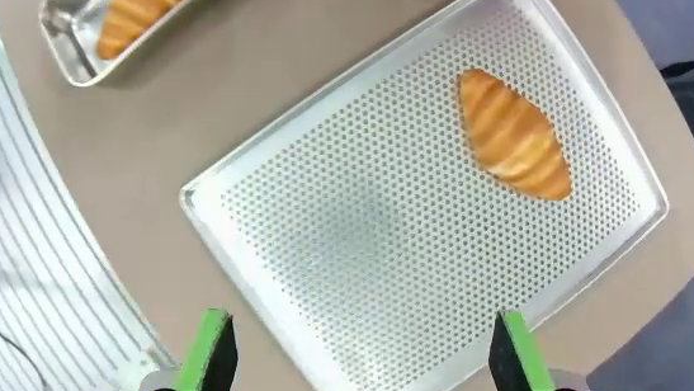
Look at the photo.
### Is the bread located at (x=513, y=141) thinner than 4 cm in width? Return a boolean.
false

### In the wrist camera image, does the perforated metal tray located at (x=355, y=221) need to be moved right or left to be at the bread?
right

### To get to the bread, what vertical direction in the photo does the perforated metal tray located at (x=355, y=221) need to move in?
up

